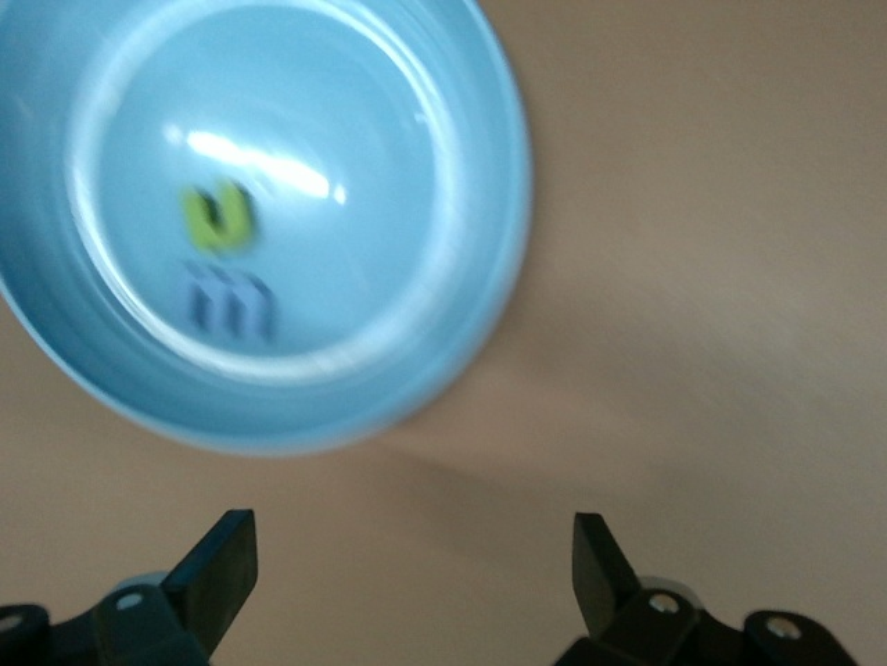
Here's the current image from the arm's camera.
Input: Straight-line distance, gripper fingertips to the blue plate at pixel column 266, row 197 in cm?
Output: 13.8 centimetres
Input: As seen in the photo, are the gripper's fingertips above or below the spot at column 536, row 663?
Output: above
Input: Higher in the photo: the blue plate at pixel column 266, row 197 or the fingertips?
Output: the blue plate at pixel column 266, row 197
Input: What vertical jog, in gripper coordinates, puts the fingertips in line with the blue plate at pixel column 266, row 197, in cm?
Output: 11.3 centimetres up
